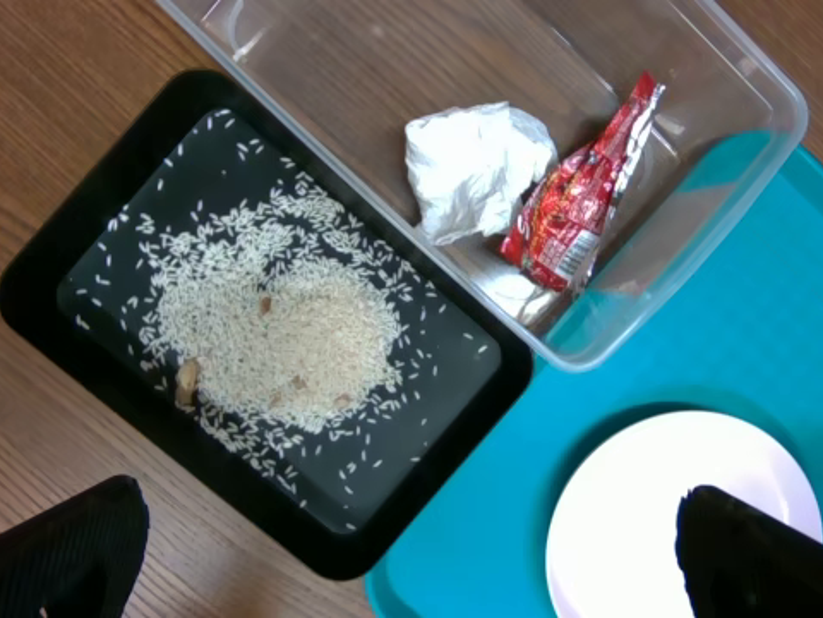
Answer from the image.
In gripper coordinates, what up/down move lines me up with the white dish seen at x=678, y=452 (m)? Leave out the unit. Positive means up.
-0.178
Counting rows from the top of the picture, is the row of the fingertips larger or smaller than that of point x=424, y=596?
Smaller.
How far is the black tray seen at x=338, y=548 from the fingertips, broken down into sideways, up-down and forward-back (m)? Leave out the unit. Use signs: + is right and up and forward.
-0.049, -0.222, 0.183
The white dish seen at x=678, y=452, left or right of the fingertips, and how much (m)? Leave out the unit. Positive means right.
0.177
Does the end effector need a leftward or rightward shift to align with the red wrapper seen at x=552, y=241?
right
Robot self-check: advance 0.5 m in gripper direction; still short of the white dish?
Nope.
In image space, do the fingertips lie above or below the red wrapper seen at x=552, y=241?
Below.
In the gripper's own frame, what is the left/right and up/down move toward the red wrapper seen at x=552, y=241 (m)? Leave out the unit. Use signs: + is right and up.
0.083, -0.039
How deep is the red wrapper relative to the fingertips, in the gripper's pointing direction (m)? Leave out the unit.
0.252
